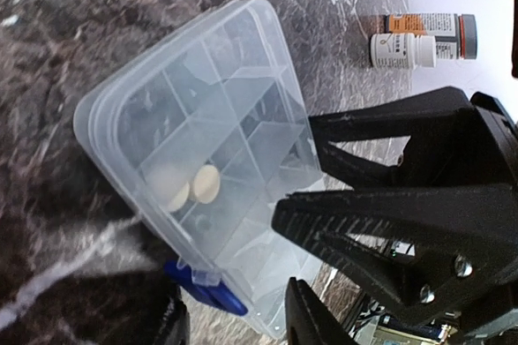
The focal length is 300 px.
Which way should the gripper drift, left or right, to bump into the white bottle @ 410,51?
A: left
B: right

B

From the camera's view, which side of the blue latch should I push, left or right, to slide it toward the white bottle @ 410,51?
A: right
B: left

B

